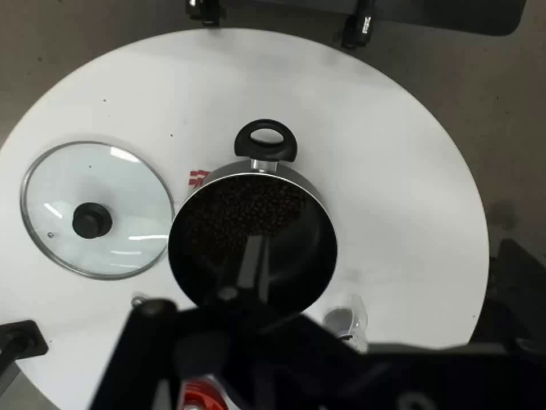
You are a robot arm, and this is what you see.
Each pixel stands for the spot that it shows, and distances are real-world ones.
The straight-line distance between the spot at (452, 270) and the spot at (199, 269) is 44.3 cm.
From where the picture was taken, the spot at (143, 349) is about 9.7 cm away.
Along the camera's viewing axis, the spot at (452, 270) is 73.1 cm out.
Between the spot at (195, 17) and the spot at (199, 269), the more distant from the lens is the spot at (199, 269).
